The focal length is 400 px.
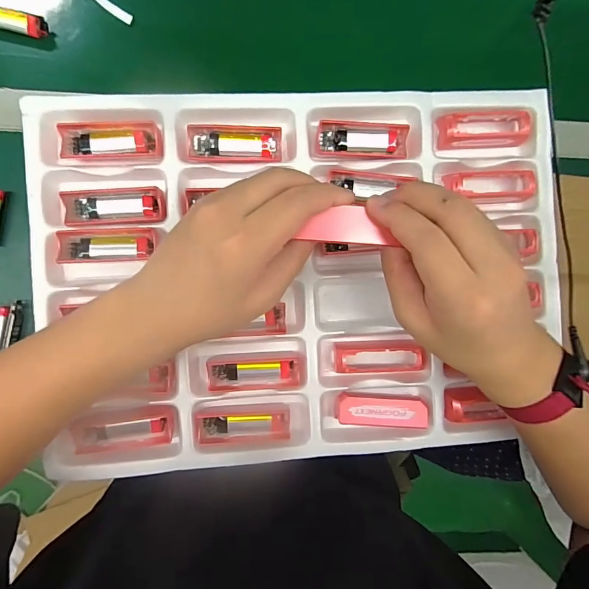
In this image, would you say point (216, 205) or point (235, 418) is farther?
point (235, 418)

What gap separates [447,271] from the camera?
21.4 cm

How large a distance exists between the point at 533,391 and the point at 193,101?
34.3cm

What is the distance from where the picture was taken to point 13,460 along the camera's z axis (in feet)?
0.87

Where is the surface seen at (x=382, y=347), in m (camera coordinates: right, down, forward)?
(0.078, 0.047, 0.353)

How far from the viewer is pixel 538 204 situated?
367mm

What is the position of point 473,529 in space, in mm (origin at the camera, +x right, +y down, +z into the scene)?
(581, 764, 1295)

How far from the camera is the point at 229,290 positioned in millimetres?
228

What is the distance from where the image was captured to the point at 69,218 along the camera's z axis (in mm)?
333

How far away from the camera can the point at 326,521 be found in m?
0.36

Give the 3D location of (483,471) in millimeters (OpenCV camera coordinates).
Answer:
(381, 359, 806)

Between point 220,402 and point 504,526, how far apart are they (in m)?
1.29

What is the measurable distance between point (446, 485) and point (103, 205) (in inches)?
56.60

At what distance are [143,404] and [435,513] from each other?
137.0 cm

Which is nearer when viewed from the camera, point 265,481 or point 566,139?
point 265,481

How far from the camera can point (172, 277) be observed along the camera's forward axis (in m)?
0.23

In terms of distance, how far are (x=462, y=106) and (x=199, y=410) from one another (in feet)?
1.15

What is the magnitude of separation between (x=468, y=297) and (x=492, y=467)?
72.6 centimetres

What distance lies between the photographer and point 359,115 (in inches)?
14.13

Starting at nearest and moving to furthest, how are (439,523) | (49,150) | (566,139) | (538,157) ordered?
1. (49,150)
2. (538,157)
3. (566,139)
4. (439,523)

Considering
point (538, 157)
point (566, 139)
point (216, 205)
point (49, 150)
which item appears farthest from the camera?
point (566, 139)

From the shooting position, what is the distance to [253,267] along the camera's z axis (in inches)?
8.79
